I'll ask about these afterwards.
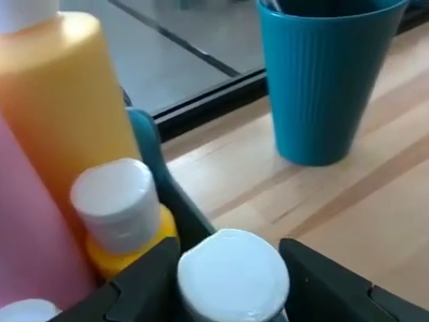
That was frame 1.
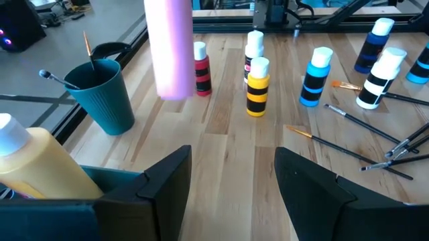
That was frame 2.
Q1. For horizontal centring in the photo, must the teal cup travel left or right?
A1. right

